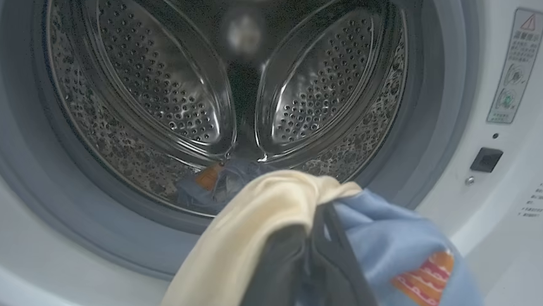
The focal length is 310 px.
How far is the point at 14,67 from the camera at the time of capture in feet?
0.701

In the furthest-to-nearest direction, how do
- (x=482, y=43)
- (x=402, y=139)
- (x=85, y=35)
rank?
(x=85, y=35)
(x=402, y=139)
(x=482, y=43)

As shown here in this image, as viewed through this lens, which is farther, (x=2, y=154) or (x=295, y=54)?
(x=295, y=54)

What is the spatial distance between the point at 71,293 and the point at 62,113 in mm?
162

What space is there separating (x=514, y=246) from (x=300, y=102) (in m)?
0.434

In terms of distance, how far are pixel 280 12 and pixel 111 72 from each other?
29.5 cm

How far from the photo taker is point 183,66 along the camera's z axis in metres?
0.569

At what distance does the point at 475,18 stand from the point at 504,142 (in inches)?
4.53

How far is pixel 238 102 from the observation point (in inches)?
23.96

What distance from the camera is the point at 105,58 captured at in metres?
0.537

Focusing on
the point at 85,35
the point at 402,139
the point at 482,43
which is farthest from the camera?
the point at 85,35

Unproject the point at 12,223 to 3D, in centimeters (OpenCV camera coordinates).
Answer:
(-19.7, 5.5, 25.7)

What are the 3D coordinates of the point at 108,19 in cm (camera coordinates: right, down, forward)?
(-24.5, -20.2, 51.2)

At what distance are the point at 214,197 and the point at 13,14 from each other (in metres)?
0.236

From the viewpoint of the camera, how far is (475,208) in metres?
0.273

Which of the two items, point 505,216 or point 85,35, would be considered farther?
point 85,35

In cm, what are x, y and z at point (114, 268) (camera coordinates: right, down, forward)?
(-13.8, 10.2, 29.0)

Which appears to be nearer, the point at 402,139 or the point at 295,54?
the point at 402,139

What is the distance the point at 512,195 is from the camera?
9.85 inches

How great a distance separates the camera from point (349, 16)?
541 mm

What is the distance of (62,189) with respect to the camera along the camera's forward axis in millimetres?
250

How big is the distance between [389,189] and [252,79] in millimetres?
385

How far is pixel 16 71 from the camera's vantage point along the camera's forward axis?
0.711 ft
